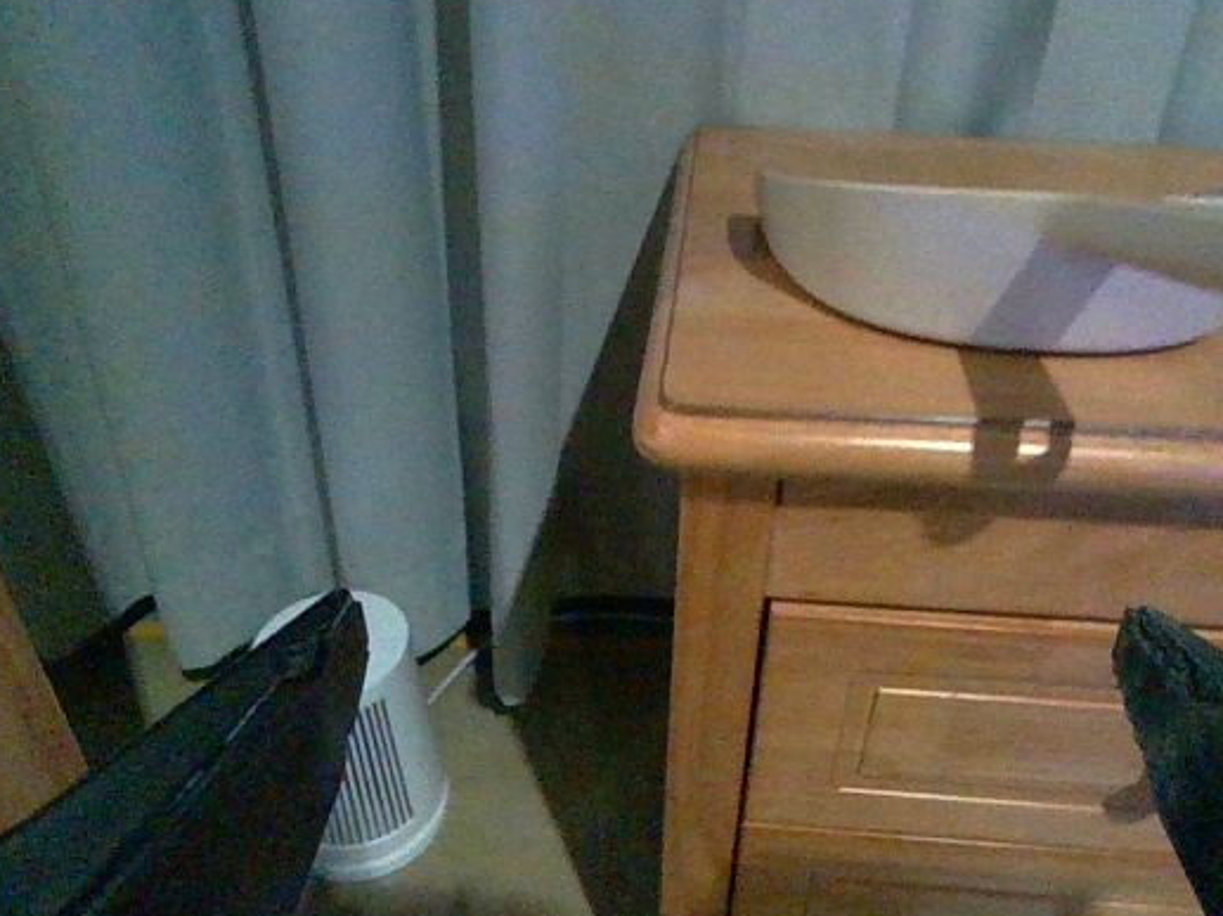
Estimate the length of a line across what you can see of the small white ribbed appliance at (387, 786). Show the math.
Physical size: about 18.8 cm
Edge pixels: (375, 876), (409, 639)
Apparent size = sqrt((409 - 375)^2 + (876 - 639)^2) = 239 px
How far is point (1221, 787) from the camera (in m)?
0.08
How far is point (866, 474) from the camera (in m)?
0.32
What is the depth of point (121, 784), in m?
0.07
